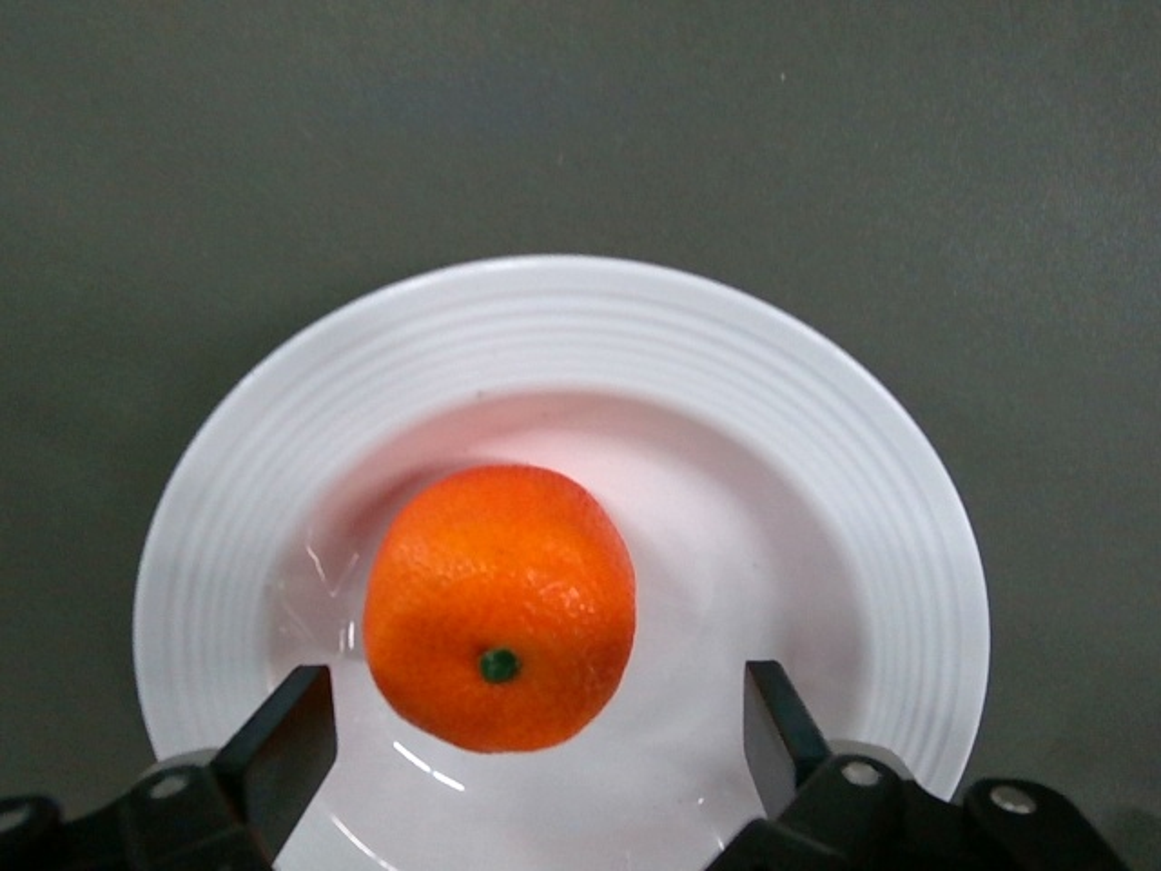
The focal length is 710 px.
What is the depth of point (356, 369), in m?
0.17
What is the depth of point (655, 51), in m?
0.18
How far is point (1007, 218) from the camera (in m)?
0.18
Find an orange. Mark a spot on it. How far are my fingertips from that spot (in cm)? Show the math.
Where the fingertips would meet: pixel (541, 709), depth ≈ 16.4 cm
Orange: pixel (499, 608), depth ≈ 14.4 cm
Forward = object depth - fingertip depth = 14.4 - 16.4 = -2.0 cm
Right of the fingertips ≈ -0.7 cm
Down from the fingertips ≈ -2.8 cm
Total distance = √(forward² + right² + down²) = √((-2.0)² + (-0.7)² + (-2.8)²) = 3.5 cm
